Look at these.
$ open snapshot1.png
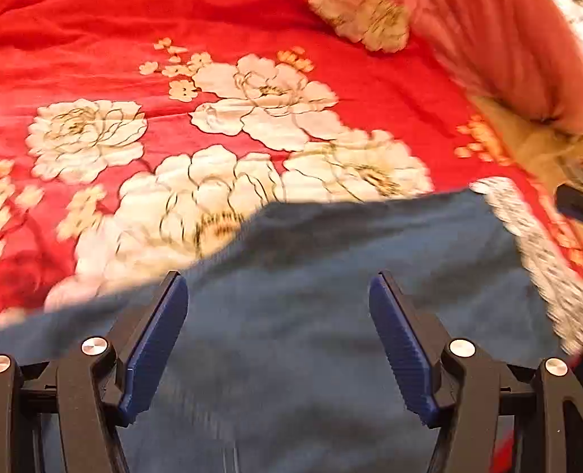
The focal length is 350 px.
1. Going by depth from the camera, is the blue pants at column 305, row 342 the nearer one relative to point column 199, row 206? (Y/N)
Y
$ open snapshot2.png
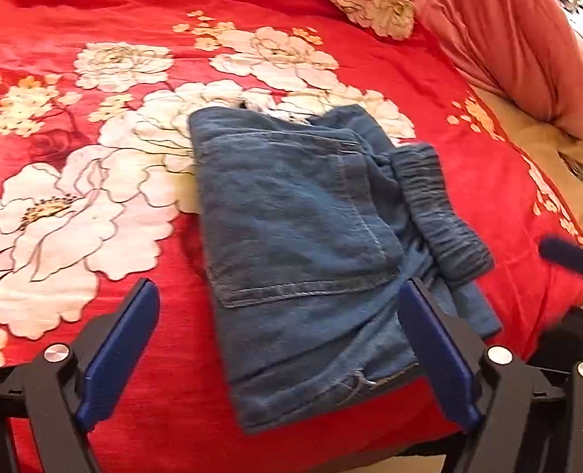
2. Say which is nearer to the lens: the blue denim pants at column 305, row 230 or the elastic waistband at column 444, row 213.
blue denim pants
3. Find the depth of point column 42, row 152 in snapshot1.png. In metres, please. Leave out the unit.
0.23
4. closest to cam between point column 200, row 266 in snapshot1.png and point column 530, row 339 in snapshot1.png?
point column 200, row 266 in snapshot1.png
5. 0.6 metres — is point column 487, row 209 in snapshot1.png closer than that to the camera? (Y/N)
Y
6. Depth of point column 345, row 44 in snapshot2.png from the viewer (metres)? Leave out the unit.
0.47
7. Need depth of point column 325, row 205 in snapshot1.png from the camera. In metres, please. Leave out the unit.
0.25
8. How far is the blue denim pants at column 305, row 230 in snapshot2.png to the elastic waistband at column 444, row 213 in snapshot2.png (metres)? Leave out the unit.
0.09
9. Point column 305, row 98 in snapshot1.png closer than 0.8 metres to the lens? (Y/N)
Y
